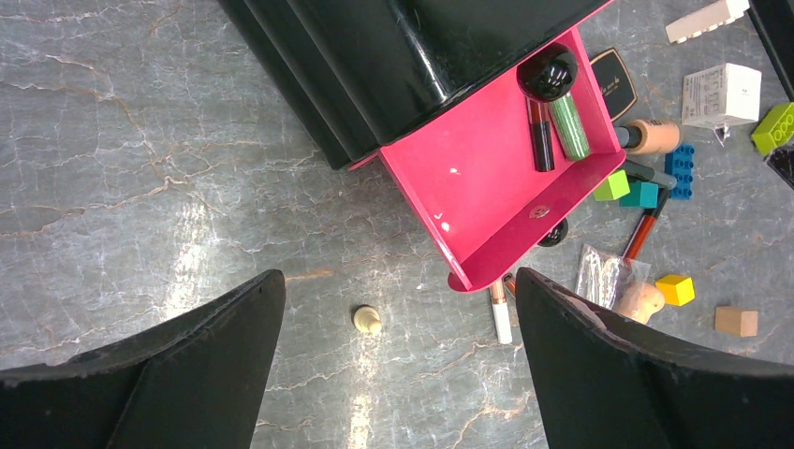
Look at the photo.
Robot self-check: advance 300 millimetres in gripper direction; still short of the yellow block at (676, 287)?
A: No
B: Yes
A

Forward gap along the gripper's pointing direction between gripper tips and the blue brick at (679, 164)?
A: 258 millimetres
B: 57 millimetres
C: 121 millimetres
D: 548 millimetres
A

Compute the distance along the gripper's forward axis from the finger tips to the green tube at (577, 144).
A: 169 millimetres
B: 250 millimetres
A

